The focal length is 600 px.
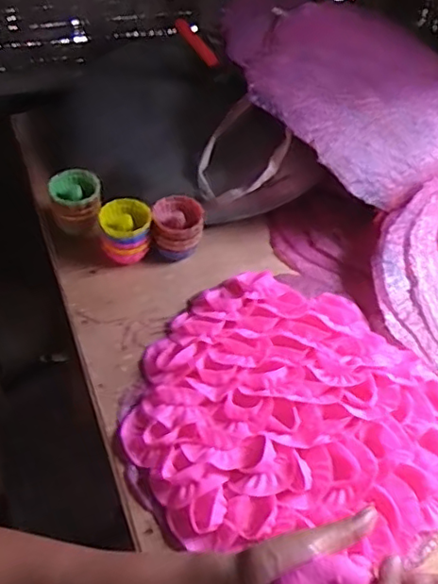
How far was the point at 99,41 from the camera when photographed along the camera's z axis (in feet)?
4.166

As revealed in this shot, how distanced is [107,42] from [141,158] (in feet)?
1.953

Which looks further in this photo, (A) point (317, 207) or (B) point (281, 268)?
(A) point (317, 207)

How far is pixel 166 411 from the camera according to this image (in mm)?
607

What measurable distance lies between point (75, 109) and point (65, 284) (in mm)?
454

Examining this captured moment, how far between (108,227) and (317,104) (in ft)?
1.020

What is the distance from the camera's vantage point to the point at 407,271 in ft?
2.445

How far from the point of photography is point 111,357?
66.1cm

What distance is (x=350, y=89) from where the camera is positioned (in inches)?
31.57

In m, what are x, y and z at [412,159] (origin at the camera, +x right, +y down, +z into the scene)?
(0.247, -0.170, 0.780)

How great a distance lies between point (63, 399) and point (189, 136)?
3.492 ft

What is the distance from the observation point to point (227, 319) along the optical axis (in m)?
0.686

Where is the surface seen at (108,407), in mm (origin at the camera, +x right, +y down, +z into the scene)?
(-116, 120, 622)

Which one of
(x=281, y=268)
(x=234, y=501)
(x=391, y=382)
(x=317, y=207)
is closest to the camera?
(x=234, y=501)

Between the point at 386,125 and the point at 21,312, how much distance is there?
102.6 centimetres

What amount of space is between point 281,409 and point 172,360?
0.409 feet

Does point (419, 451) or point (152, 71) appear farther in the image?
point (152, 71)

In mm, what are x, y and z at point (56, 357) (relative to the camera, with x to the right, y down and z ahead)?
(-453, 181, 1643)

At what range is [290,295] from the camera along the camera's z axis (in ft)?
2.348

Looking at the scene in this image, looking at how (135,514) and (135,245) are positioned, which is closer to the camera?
(135,514)

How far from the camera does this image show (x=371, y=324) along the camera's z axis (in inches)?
28.24

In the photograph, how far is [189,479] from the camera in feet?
1.827

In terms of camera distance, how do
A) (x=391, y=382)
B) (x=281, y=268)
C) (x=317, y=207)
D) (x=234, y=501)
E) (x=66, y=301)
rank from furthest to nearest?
(x=317, y=207) > (x=281, y=268) > (x=66, y=301) > (x=391, y=382) > (x=234, y=501)
